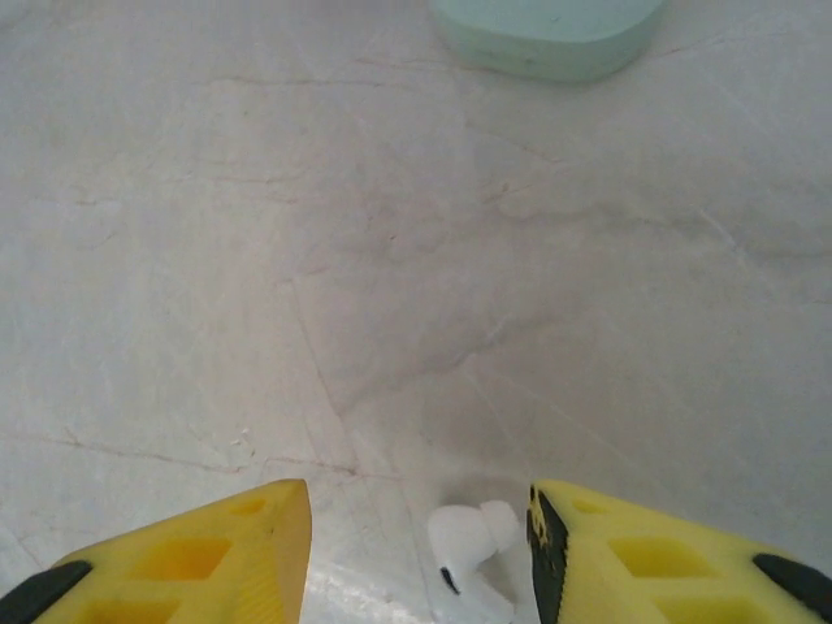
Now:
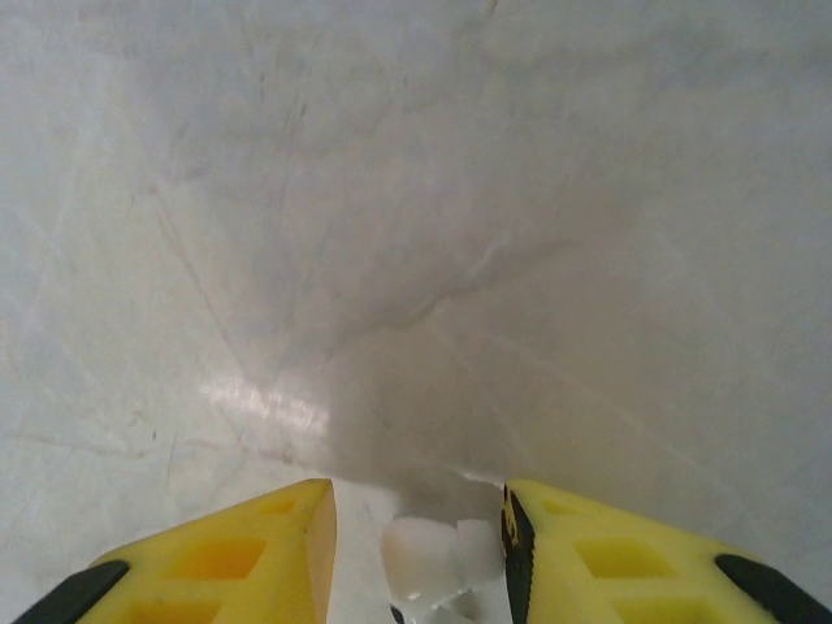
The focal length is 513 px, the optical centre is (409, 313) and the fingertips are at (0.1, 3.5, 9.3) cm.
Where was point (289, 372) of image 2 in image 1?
[362, 403]
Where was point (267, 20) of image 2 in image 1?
[376, 189]
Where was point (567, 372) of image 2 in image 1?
[551, 402]
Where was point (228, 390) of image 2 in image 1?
[316, 417]
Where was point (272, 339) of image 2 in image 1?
[354, 380]
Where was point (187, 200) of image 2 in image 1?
[311, 287]
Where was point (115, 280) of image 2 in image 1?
[250, 337]
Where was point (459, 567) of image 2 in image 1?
[485, 538]
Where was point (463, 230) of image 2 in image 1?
[485, 309]
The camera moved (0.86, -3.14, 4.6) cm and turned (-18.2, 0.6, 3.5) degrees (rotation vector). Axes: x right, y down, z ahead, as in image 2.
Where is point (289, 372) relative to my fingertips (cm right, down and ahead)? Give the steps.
Match in image 1: (362, 403)
Lens distortion: small
Corrected for the turn = (362, 403) rotated by (18.2, -0.6, -3.5) degrees = (357, 242)
Disparity in y = 242 - 372 = -130 px
Pixels from centre = 242 - 313 = -71 px
Depth = (focal length × move down - pixels from centre × move ahead) / disparity = (513 × (-3.14) - (-71) × 4.6) / (-130) = (-1610.82 - (-326.6)) / (-130) = -1284.22 / (-130) = 9.9 cm
Right of the camera = (x - centre x) × depth / focal length = (289 - 409) × 9.9 / 513 = -2.3 cm
Down from the camera = (y - centre y) × depth / focal length = (372 - 313) × 9.9 / 513 = 1.1 cm
Offset = (right, down, depth) - fingertips = (-2.3, 1.1, 9.9) - (0.1, 3.5, 9.3) = (-2.4, -2.4, 0.6) cm
Between the fingers? no
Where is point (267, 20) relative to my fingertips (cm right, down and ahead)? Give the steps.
Match in image 1: (376, 189)
Lens distortion: small
Corrected for the turn = (376, 189) rotated by (18.2, -0.6, -3.5) degrees = (351, -2)
Disparity in x = 351 - 267 = 84 px
Pixels from centre = 351 - 409 = -58 px
Depth = (focal length × move right - pixels from centre × move ahead) / disparity = (513 × 0.86 - (-58) × 4.6) / 84 = (441.18 - (-266.8)) / 84 = 707.98 / 84 = 8.4 cm
Right of the camera = (x - centre x) × depth / focal length = (267 - 409) × 8.4 / 513 = -2.3 cm
Down from the camera = (y - centre y) × depth / focal length = (20 - 313) × 8.4 / 513 = -4.8 cm
Offset = (right, down, depth) - fingertips = (-2.3, -4.8, 8.4) - (0.1, 3.5, 9.3) = (-2.4, -8.3, -0.9) cm
Between the fingers? no
